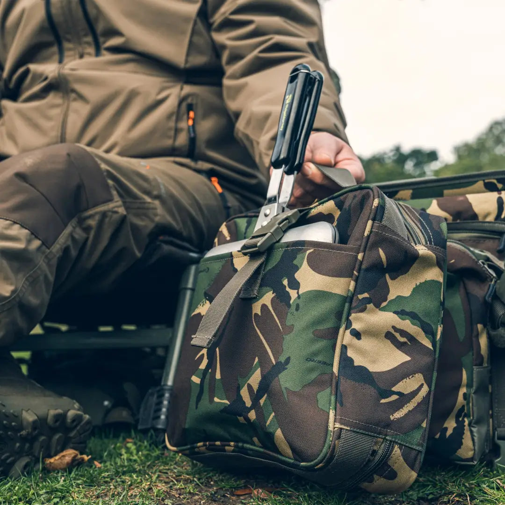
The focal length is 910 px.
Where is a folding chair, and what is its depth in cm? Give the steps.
Position in the image: (128, 341)
Edge pixels: (10, 349), (182, 339)
Span in the image = sqrt((182 - 10)**2 + (349 - 339)**2) = 172 px
Real span ~ 25.2 cm
Depth = focal length * real span / span in the image = 910 * 25.2 / 172 = 133.3 cm
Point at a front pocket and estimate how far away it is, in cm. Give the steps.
Position in the image: (266, 355)
Edge pixels: (218, 449), (318, 243)
Span in the image = sqrt((318 - 218)**2 + (449 - 243)**2) = 229 px
Real span ~ 23.9 cm
Depth = focal length * real span / span in the image = 910 * 23.9 / 229 = 95.0 cm
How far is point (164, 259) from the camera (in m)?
1.266
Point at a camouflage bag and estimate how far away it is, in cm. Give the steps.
Position in the image: (317, 346)
Edge pixels: (232, 465), (416, 210)
Span in the image = sqrt((416 - 232)**2 + (465 - 210)**2) = 314 px
Real span ~ 32.3 cm
Depth = focal length * real span / span in the image = 910 * 32.3 / 314 = 93.6 cm
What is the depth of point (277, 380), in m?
0.927
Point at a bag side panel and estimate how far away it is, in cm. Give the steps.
Position in the image: (393, 340)
Edge pixels: (396, 486), (422, 213)
Span in the image = sqrt((422 - 396)**2 + (486 - 213)**2) = 274 px
Real span ~ 27.8 cm
Depth = focal length * real span / span in the image = 910 * 27.8 / 274 = 92.3 cm
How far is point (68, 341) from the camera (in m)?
1.373
